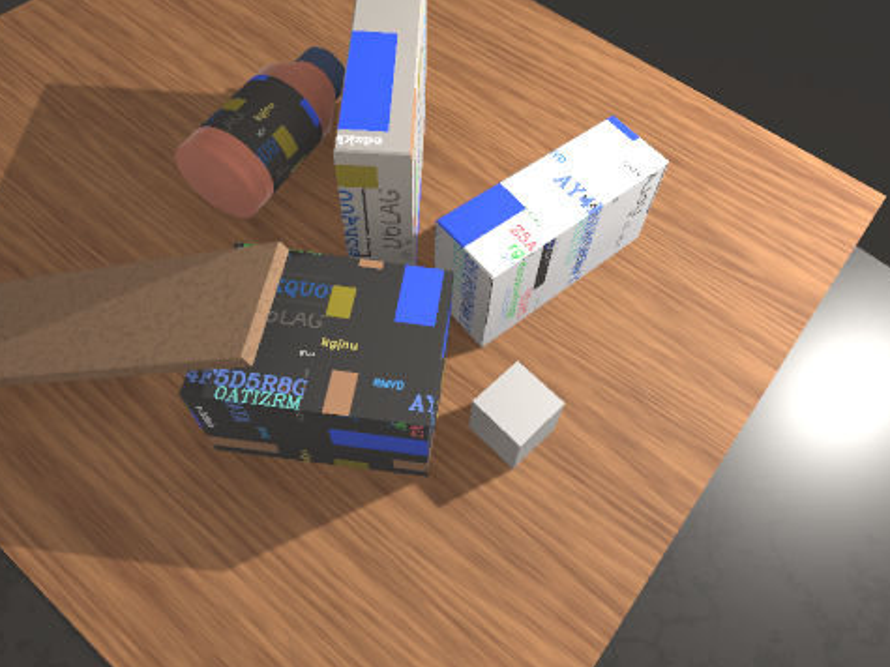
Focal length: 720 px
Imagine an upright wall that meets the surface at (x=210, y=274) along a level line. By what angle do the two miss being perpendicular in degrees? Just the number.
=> 24
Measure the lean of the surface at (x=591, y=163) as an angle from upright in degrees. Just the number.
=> 90
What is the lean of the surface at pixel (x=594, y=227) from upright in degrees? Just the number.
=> 0
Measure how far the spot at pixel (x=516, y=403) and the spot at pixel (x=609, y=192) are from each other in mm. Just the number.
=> 107
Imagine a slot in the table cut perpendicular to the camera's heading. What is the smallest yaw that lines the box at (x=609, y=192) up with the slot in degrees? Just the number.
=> 38
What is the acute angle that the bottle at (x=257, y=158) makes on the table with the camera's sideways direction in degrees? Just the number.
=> 62
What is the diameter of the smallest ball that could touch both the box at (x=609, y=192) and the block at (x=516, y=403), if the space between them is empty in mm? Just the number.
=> 25
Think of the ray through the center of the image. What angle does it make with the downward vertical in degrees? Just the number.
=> 29
